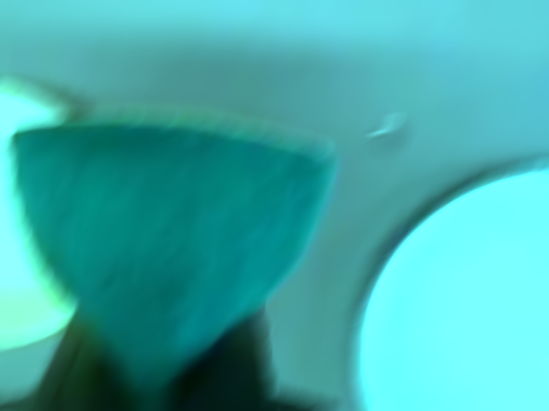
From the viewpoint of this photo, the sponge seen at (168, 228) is 120 millimeters away.
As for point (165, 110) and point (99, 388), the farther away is point (165, 110).
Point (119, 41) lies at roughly 311 millimeters from the camera.
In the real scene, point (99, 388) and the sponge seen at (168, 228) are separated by 29 millimeters, point to point.
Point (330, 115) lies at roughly 326 millimeters from the camera.
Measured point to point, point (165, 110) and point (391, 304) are 144 millimeters apart.
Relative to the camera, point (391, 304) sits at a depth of 345 millimeters.
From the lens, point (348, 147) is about 331 millimeters away.
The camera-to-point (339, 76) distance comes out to 320 millimeters.
